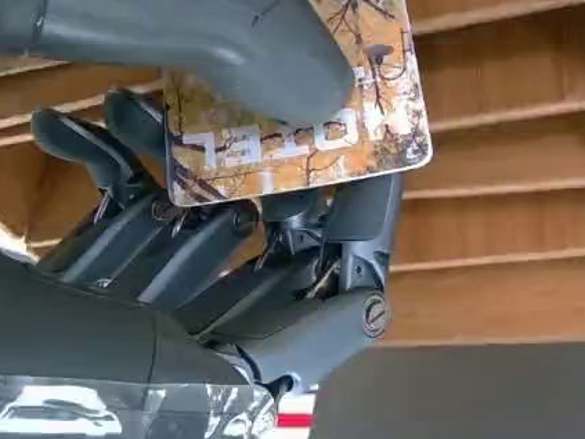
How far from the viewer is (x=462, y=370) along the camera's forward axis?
30.8 cm

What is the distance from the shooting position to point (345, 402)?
0.331 metres

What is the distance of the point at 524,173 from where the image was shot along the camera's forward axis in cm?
16.4

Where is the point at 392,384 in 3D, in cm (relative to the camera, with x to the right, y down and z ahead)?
(5.4, 8.8, 32.3)

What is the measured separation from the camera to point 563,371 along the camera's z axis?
0.283 metres

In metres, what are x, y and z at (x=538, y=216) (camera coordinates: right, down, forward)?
(0.079, -0.001, 0.185)

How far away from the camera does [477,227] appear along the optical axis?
0.194m

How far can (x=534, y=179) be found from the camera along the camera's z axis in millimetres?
162

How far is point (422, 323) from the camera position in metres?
0.220

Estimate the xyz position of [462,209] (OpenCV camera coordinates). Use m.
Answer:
(0.058, -0.003, 0.199)

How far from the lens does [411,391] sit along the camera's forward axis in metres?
0.316

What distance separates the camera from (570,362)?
283 millimetres
